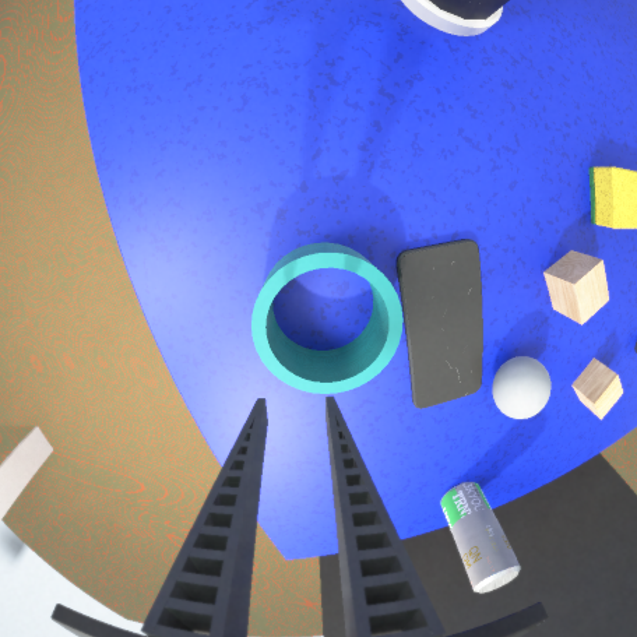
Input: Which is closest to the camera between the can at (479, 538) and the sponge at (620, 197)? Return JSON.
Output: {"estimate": "sponge"}
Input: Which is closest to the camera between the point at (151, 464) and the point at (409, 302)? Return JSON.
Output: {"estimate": "point at (409, 302)"}
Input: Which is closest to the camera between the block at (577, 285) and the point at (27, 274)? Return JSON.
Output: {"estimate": "block at (577, 285)"}
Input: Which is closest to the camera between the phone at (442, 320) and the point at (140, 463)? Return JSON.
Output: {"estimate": "phone at (442, 320)"}
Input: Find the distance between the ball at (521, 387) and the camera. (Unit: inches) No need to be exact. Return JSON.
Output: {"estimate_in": 9}
